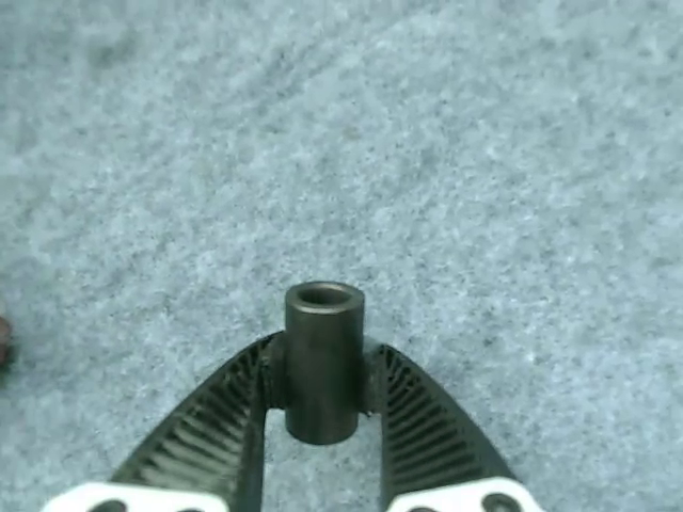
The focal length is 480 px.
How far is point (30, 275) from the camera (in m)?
0.155
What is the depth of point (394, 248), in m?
0.142
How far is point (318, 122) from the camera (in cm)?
14.2
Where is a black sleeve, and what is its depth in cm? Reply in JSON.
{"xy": [324, 320], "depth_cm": 10.3}
